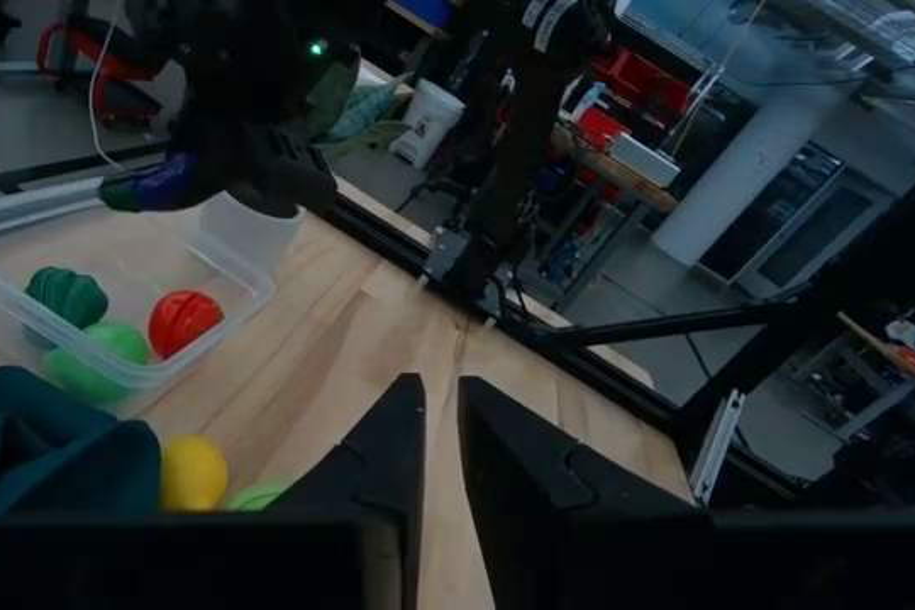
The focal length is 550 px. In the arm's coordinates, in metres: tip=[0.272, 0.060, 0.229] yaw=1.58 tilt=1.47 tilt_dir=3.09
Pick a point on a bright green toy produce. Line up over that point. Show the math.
Bright green toy produce: pixel (70, 371)
Going straight down, the gripper lands: below the picture
Offset right in the picture ~ -0.123 m
Offset up in the picture ~ 0.189 m
Picture right, in the arm's axes = (cos(yaw), sin(yaw)) = (cos(1.58), sin(1.58)) = (-0.009, 1.000)
Picture up, in the arm's axes = (-sin(yaw), cos(yaw)) = (-1.000, -0.009)
Move = offset right * picture right + offset up * picture up = -0.123 * (-0.009, 1.000) + 0.189 * (-1.000, -0.009) = (-0.188, -0.125) m
New position = tip + move = (0.272, 0.060) + (-0.188, -0.125) = (0.084, -0.065) m
Length of the move = sqrt((-0.188)**2 + (-0.125)**2) = 0.226 m
Lined up already (within 0.02 m)? 0.226 >= 0.02, so no
